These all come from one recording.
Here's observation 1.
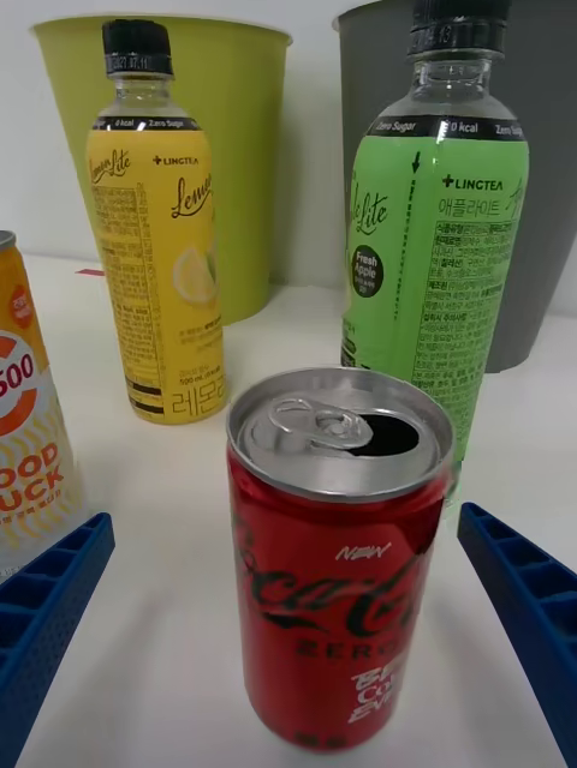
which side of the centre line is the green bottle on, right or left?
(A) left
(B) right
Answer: (B) right
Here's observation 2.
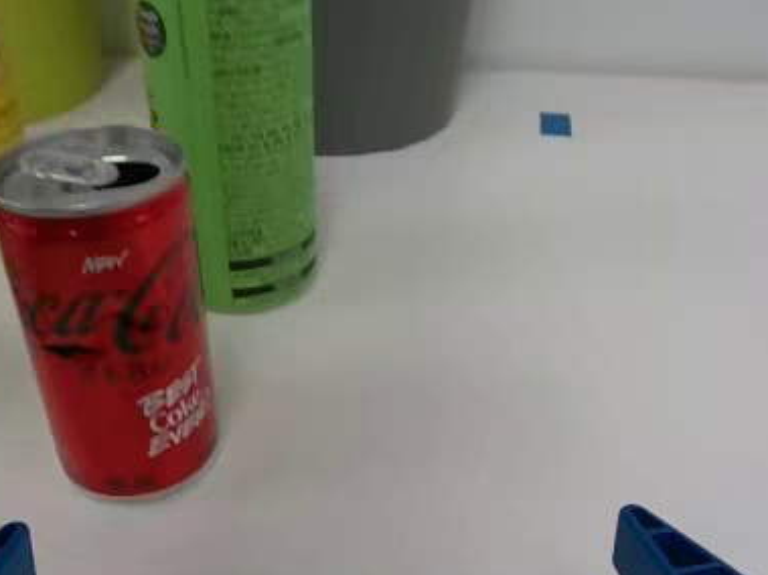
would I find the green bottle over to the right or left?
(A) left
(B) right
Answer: (A) left
